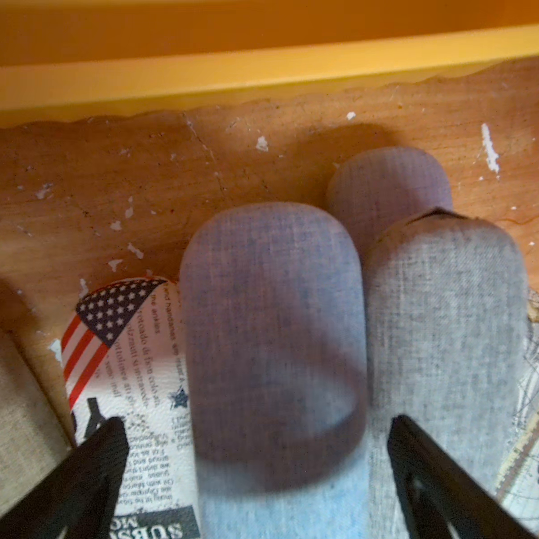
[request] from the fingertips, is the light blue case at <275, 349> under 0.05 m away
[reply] yes
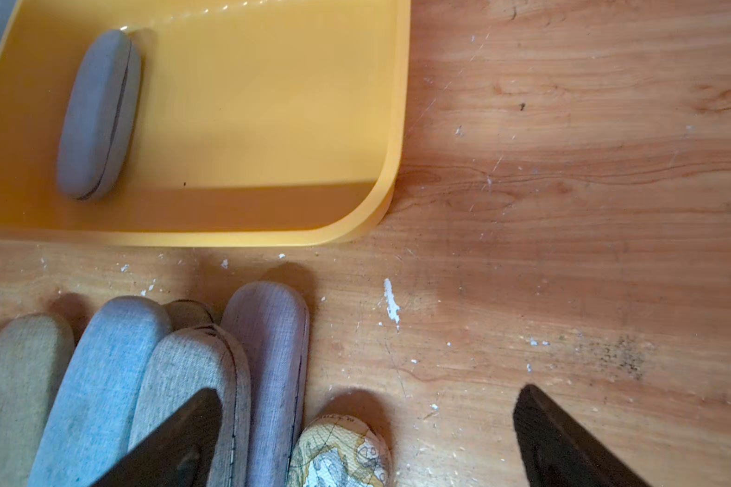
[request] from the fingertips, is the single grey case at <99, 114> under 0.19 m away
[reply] no
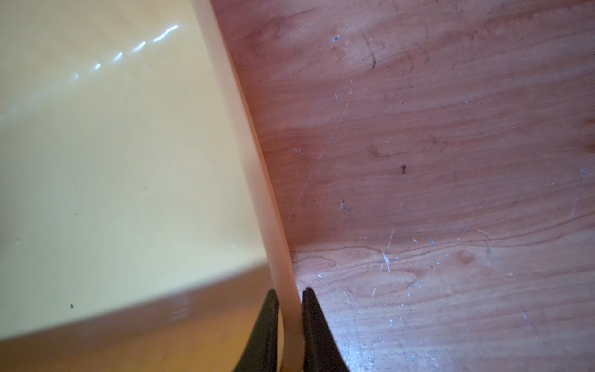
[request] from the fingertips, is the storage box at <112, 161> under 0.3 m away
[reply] yes
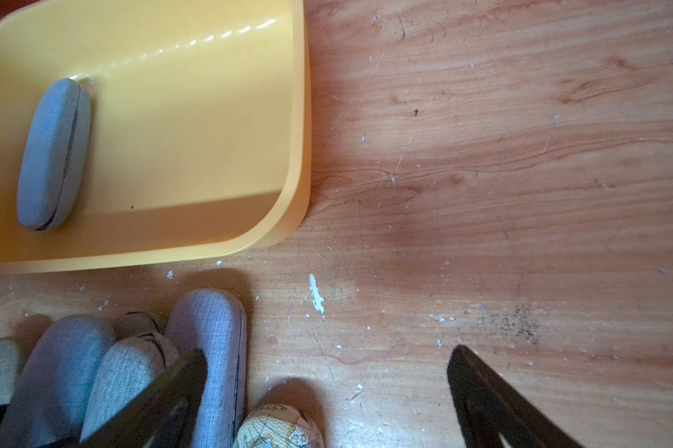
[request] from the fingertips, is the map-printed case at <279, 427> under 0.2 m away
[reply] yes
